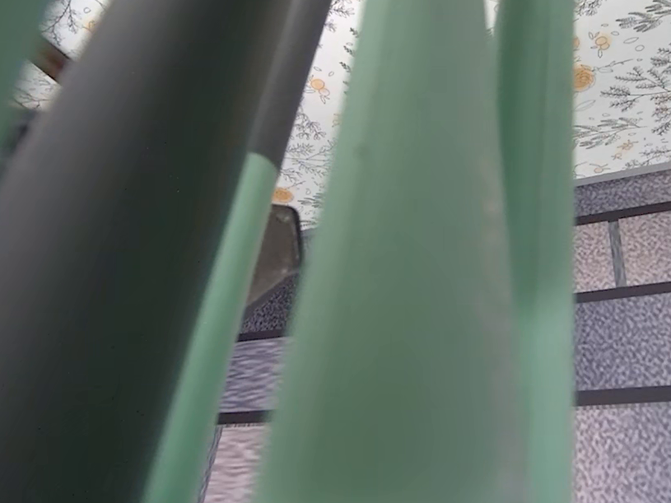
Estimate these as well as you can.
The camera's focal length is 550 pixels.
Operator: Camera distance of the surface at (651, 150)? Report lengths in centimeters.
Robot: Close to 47.8 centimetres.
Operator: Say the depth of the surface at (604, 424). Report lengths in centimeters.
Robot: 46.7 centimetres.
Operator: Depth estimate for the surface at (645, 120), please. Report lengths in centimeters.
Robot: Estimated at 44.8 centimetres.
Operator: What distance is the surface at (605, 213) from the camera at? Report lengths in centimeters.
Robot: Depth: 54.6 centimetres.
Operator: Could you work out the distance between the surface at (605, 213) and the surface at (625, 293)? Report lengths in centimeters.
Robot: Straight line: 8.8 centimetres.
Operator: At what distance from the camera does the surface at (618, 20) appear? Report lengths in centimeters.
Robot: Its depth is about 37.2 centimetres.
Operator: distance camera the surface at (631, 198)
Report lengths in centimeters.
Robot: 53.5 centimetres or so.
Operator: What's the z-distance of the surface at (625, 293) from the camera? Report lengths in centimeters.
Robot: It's roughly 50.2 centimetres from the lens.
